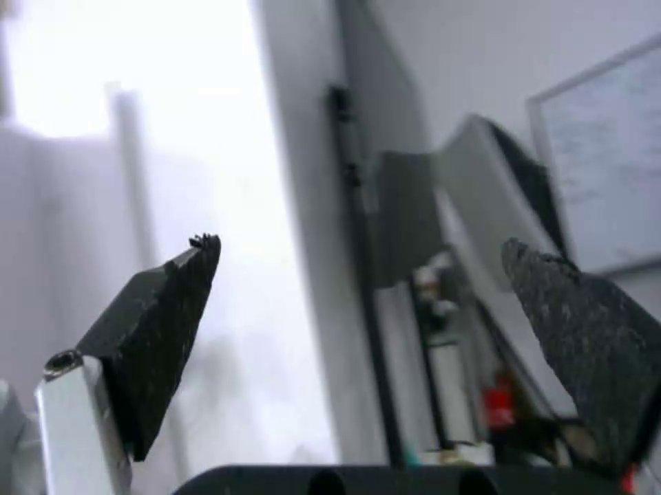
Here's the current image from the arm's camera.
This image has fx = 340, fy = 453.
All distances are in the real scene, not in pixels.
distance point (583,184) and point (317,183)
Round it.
223 cm
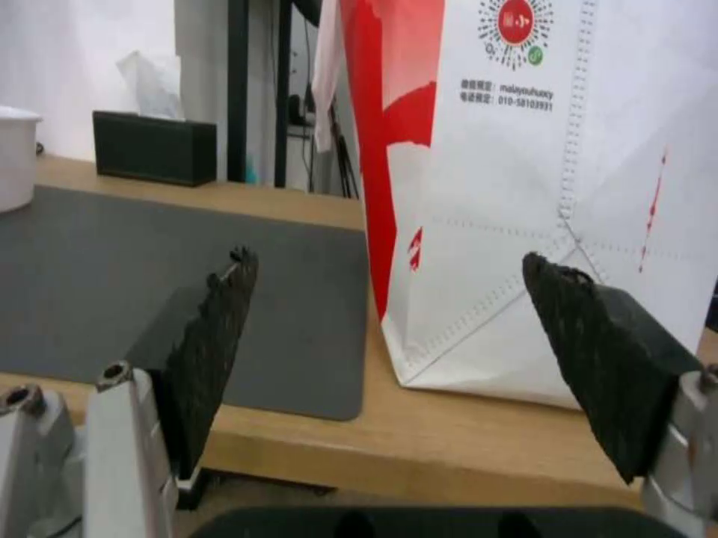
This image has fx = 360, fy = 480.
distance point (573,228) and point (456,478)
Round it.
14 cm
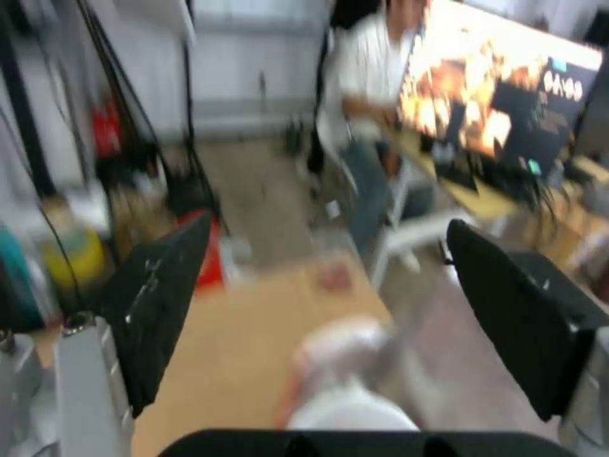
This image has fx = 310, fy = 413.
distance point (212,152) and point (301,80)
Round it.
107 cm
